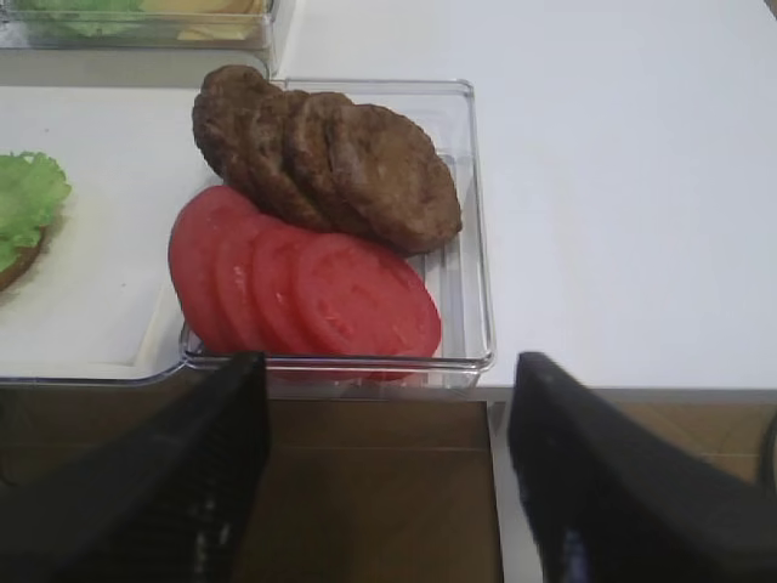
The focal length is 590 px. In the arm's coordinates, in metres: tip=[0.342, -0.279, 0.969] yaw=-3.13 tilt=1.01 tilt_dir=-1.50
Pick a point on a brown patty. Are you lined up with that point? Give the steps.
Brown patty: at (390, 173)
Going straight down, the gripper lands at: (417, 550)
Gap right in the picture ≈ -0.009 m
Gap up in the picture ≈ 0.176 m
Picture right, in the arm's axes = (cos(yaw), sin(yaw)) = (cos(-3.13), sin(-3.13)) = (-1.000, -0.012)
Picture up, in the arm's axes = (-sin(yaw), cos(yaw)) = (0.012, -1.000)
Move = gap right × picture right + gap up × picture up = -0.009 × (-1.000, -0.012) + 0.176 × (0.012, -1.000) = (0.011, -0.176) m
New position = tip + move = (0.342, -0.279) + (0.011, -0.176) = (0.353, -0.455) m
Distance to move = √(0.011² + (-0.176)²) = 0.176 m
Lined up (within 0.02 m)? 0.176 ≥ 0.02, so no
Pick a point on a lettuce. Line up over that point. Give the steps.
Lettuce: at (33, 182)
Going straight down, the gripper lands at: (417, 550)
Gap right in the picture ≈ -0.217 m
Gap up in the picture ≈ 0.193 m
Picture right, in the arm's axes = (cos(yaw), sin(yaw)) = (cos(-3.13), sin(-3.13)) = (-1.000, -0.012)
Picture up, in the arm's axes = (-sin(yaw), cos(yaw)) = (0.012, -1.000)
Move = gap right × picture right + gap up × picture up = -0.217 × (-1.000, -0.012) + 0.193 × (0.012, -1.000) = (0.219, -0.190) m
New position = tip + move = (0.342, -0.279) + (0.219, -0.190) = (0.561, -0.469) m
Distance to move = √(0.219² + (-0.190)²) = 0.290 m
Lined up to begin with (within 0.02 m)? 0.290 ≥ 0.02, so no
